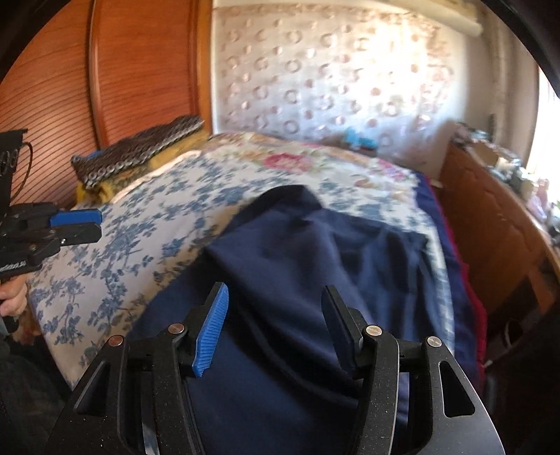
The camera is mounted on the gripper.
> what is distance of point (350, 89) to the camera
Around 152.4cm.
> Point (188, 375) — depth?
Around 5.9cm.
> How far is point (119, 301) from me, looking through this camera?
Around 18.4cm.
